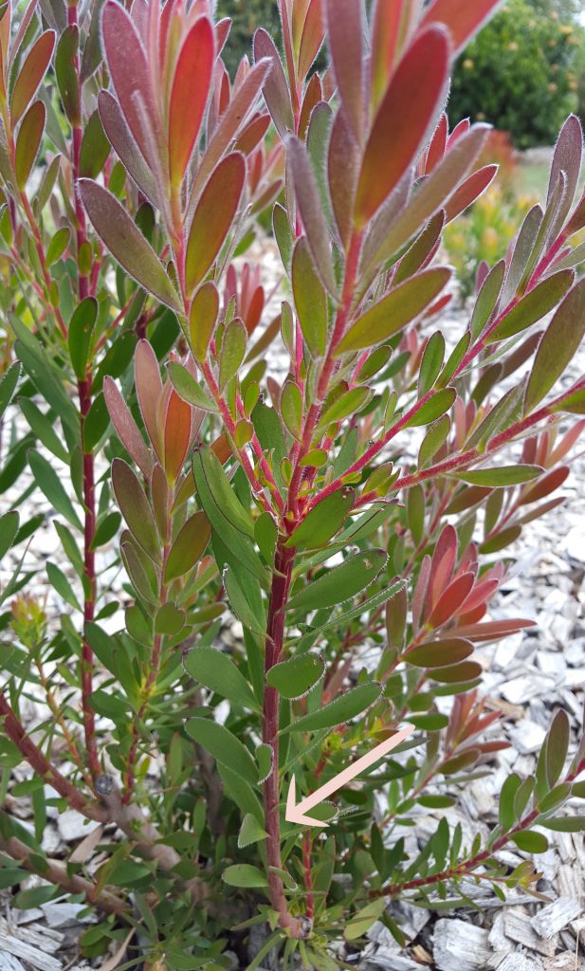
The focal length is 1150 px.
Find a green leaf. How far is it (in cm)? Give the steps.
Location: (213, 217)
Edges: (187, 290), (237, 152)
Size in the image = √((237 - 187)² + (290 - 152)²) = 147 px
Actual size ≈ 6.1 cm
Distance = focal length · actual size / size in the image = 1150 · 6.1 / 147 = 47.7 cm
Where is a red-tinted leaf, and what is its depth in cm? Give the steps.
Location: (404, 119)
Edges: (359, 225), (441, 28)
Size in the image = √((441 - 359)² + (225 - 28)²) = 213 px
Actual size ≈ 7.4 cm
Distance = focal length · actual size / size in the image = 1150 · 7.4 / 213 = 40.0 cm
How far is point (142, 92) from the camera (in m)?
0.461
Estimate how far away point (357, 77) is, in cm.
40.5
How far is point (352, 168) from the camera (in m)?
0.420
